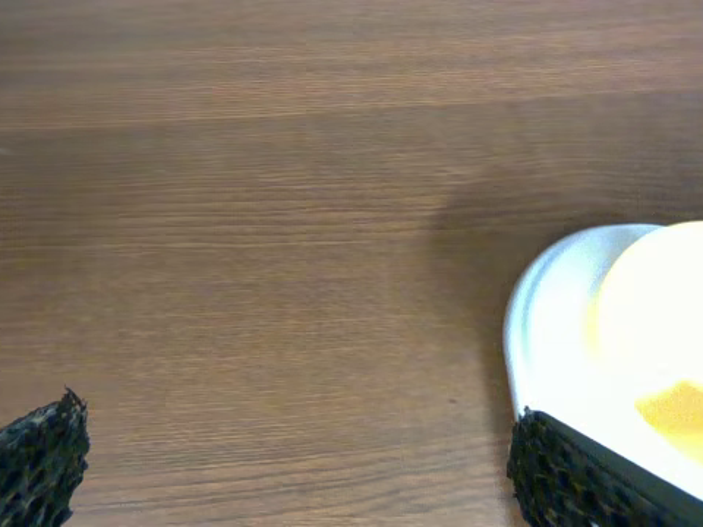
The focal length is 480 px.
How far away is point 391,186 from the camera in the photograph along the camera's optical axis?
0.343 m

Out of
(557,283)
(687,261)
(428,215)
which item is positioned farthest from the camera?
(428,215)

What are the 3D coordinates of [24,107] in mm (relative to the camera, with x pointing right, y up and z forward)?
(-257, 123, 349)

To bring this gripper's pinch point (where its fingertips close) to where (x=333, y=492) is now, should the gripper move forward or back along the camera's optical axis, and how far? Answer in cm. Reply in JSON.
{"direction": "forward", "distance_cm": 18.6}

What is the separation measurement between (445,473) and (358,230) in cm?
16.3

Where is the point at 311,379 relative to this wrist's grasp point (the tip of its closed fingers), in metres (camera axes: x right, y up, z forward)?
(-0.016, -0.040, 0.205)

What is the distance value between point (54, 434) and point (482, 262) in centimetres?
28.8

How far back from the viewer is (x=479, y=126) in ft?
1.185

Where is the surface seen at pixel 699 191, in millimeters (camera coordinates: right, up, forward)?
(242, 51, 353)

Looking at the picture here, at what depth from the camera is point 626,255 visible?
0.244 metres

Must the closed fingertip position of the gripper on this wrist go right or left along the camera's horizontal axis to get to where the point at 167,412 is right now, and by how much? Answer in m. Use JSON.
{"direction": "left", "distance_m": 0.106}

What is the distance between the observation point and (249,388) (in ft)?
0.971

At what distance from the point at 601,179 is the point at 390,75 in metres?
0.171

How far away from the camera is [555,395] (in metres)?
0.271

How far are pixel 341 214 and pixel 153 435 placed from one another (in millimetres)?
190

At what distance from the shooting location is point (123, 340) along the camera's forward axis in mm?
300

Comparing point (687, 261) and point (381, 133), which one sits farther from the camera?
point (381, 133)

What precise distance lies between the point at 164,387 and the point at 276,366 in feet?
0.237

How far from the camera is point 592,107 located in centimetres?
37.1

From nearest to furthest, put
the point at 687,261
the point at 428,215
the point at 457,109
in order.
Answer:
the point at 687,261
the point at 428,215
the point at 457,109

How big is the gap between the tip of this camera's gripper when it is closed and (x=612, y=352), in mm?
188

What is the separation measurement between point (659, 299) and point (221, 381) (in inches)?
9.63

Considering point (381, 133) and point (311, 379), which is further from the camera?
point (381, 133)

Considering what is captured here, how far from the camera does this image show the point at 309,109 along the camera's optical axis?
1.179ft

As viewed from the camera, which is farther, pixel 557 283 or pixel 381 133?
pixel 381 133

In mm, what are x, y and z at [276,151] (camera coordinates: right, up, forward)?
(-56, 82, 347)

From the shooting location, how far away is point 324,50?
1.234ft
